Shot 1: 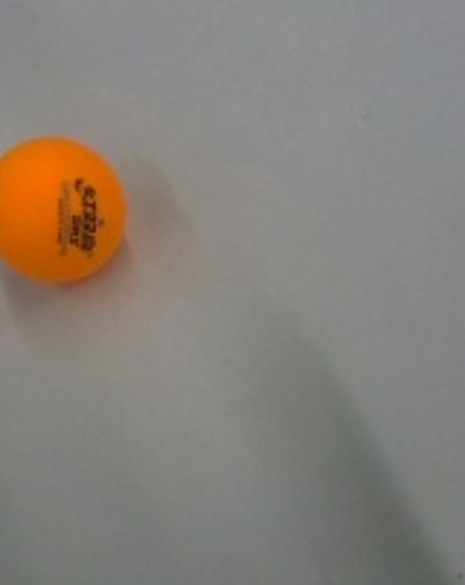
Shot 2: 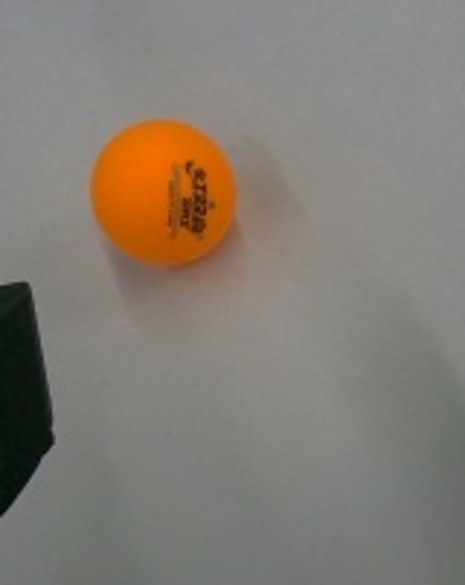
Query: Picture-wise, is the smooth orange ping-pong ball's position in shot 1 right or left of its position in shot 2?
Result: left
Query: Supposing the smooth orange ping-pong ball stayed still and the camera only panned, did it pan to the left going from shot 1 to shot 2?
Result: yes
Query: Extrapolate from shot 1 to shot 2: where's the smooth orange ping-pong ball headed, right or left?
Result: right
